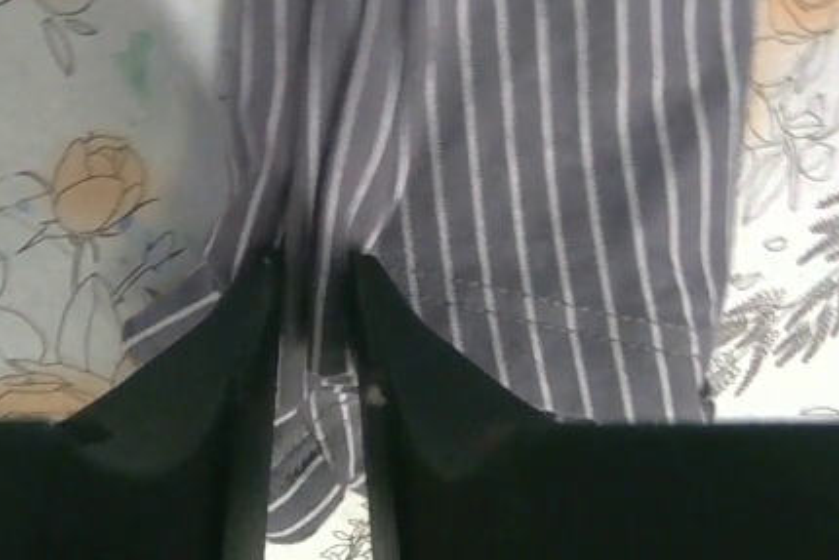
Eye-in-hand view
hand lateral shift for the grey striped underwear near (490,16) - Right: 3.2 centimeters
fingers to the grey striped underwear near (490,16) forward along the gripper's pointing direction - 4.3 centimeters
